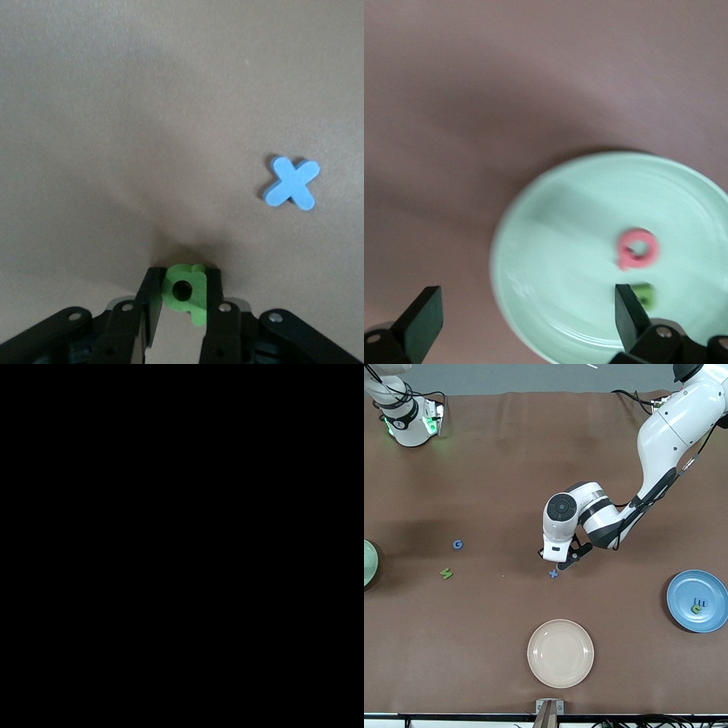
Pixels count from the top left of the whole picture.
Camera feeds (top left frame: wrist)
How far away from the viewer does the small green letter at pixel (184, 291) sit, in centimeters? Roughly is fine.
15
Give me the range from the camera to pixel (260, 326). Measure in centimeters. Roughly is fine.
11
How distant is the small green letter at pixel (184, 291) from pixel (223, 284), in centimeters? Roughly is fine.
2
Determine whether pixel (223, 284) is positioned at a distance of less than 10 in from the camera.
yes
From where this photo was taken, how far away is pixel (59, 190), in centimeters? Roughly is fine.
15
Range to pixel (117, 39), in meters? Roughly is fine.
0.14
